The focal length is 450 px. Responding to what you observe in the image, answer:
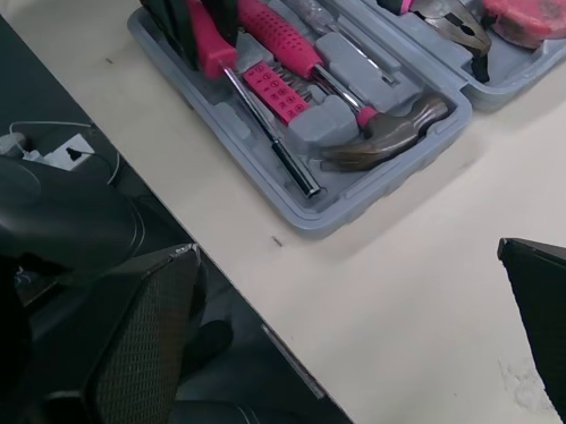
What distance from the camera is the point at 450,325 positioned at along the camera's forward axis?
210 mm

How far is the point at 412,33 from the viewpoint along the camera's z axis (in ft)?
0.907

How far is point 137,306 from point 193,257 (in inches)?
1.28

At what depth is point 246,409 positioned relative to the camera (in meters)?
0.355

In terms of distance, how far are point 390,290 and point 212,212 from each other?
4.18 inches

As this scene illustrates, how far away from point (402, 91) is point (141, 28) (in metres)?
0.175

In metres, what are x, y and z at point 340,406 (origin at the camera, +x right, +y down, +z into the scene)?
(0.026, 0.088, 0.199)

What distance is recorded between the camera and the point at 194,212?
25.5 centimetres

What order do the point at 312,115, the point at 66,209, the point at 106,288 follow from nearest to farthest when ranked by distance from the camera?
the point at 106,288 < the point at 312,115 < the point at 66,209

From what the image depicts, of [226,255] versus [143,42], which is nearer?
[226,255]

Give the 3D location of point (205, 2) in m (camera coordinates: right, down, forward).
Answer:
(-0.043, -0.116, 0.251)

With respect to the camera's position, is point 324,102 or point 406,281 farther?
point 324,102

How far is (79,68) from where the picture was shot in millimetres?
318

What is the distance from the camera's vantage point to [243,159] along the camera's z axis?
0.252 m

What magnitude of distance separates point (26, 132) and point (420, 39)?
1240 millimetres

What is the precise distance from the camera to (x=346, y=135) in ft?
0.837

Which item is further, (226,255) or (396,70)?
(396,70)

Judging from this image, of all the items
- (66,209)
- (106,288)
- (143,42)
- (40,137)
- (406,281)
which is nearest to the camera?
(106,288)

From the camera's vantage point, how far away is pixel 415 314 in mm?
214

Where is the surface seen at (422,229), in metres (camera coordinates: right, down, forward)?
(0.075, 0.010, 0.235)

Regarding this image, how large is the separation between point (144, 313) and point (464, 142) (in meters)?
0.232

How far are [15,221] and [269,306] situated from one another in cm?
23.4

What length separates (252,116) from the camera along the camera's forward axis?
10.28 inches
